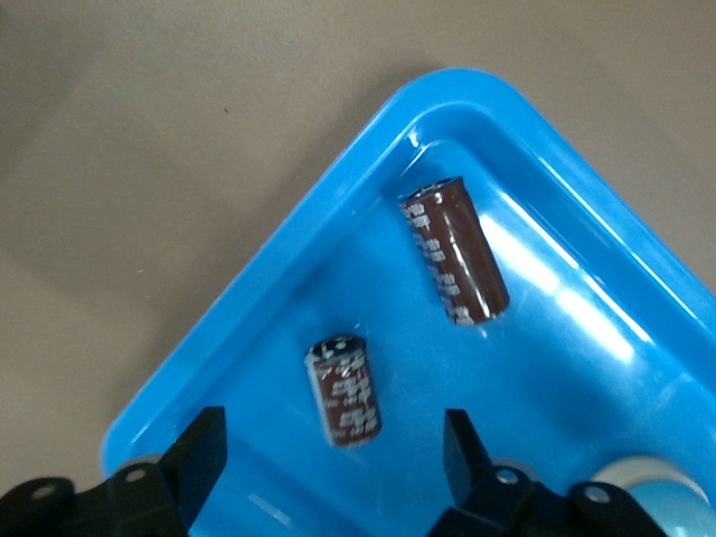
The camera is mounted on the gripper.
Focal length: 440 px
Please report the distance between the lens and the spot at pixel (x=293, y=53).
approx. 7.5 inches
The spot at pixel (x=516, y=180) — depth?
approx. 7.5 inches
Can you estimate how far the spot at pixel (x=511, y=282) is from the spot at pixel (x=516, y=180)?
approx. 2.0 inches
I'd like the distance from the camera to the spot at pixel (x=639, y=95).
approx. 7.6 inches
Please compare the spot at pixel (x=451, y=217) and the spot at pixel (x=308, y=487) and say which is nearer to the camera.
the spot at pixel (x=451, y=217)
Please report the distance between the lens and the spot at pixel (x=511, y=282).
approx. 8.3 inches
